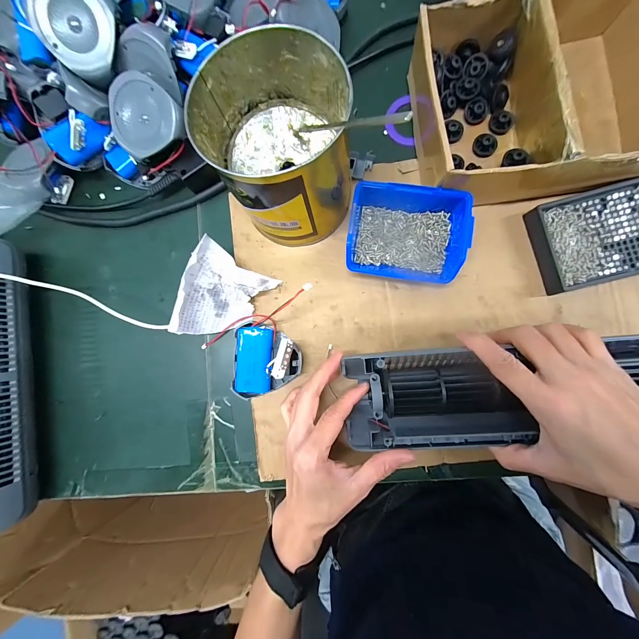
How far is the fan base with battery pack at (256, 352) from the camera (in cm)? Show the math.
Edges: (247, 324), (247, 399)
True size ≈ 7.6 cm
Apparent size = 399 - 324 = 75 px
Focal length ≈ 280 px
Distance = focal length × true size / apparent size = 280 × 7.6 / 75 = 28.4 cm
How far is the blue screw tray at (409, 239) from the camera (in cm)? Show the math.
Edges: (347, 235), (473, 234)
True size ≈ 12.7 cm
Apparent size = √((473 - 347)² + (235 - 234)²) = 126 px
Distance = focal length × true size / apparent size = 280 × 12.7 / 126 = 28.2 cm
